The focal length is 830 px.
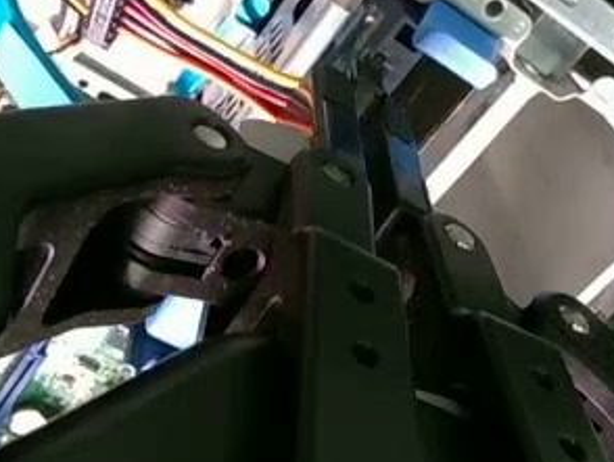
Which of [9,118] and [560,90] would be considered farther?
[560,90]

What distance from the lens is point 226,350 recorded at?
8.7 centimetres

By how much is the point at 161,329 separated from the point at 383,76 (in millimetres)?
78

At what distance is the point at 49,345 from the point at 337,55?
261 mm

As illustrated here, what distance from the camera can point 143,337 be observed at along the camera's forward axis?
0.655ft

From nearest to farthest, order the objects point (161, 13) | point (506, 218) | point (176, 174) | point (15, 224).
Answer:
point (15, 224), point (176, 174), point (161, 13), point (506, 218)

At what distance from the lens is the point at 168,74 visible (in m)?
0.316

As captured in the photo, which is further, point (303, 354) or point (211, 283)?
point (211, 283)

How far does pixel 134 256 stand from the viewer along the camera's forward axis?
0.108 m

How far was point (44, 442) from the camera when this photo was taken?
0.068 m

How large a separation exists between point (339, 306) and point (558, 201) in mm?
164

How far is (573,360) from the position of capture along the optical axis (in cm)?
11.3

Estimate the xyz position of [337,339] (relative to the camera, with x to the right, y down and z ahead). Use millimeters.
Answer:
(3, 11, 85)

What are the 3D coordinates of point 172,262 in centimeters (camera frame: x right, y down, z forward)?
(-1.8, 0.4, 11.0)

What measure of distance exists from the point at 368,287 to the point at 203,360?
0.022 metres

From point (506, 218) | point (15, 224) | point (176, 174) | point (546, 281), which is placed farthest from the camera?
point (506, 218)

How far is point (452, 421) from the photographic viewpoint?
3.72 inches

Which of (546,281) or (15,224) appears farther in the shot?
(546,281)

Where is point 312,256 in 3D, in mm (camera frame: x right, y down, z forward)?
(1, 3, 96)

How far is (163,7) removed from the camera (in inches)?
5.88

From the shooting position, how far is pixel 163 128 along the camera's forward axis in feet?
0.354

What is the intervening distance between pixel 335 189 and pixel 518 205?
0.155m

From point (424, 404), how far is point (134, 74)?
0.812 ft
